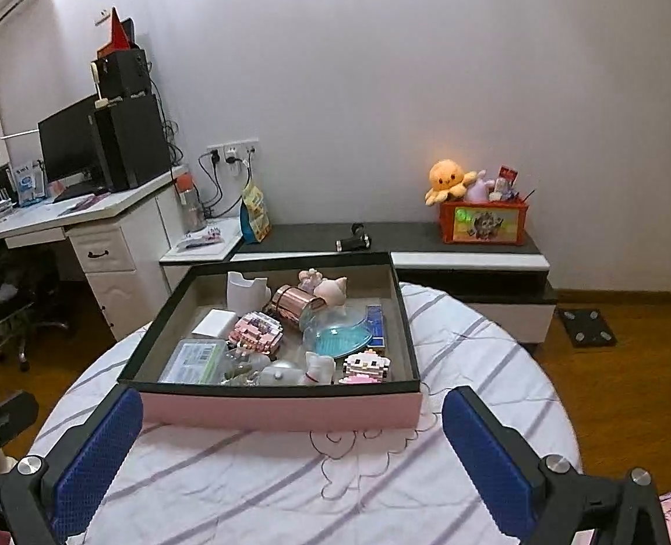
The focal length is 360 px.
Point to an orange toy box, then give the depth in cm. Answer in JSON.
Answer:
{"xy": [482, 220], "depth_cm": 121.9}

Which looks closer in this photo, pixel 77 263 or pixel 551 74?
pixel 551 74

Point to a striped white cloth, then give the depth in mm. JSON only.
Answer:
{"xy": [297, 517], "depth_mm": 224}

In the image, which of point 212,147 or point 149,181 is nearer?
point 149,181

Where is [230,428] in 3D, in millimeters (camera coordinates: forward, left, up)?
(299, 93, -143)

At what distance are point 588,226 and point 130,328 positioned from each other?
6.836 feet

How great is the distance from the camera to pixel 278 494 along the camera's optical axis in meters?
0.24

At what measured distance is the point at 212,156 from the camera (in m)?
1.45

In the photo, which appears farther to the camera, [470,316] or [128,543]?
[470,316]

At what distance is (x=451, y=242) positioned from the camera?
1284 millimetres

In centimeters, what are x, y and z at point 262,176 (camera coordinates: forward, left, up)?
(148.1, 30.5, 41.5)

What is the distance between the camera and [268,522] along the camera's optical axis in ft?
0.72

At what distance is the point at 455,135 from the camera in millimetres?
1292

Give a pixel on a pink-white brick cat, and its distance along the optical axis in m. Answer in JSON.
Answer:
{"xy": [366, 366], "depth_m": 0.326}

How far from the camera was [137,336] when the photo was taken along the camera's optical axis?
17.02 inches

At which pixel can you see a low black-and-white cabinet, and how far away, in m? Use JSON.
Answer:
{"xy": [466, 252], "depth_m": 1.207}

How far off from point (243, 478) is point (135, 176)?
131.4cm

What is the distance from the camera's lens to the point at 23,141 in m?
1.52

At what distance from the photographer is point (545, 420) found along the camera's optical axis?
273 millimetres

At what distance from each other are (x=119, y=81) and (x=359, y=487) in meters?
1.47

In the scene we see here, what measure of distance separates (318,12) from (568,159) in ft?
3.80
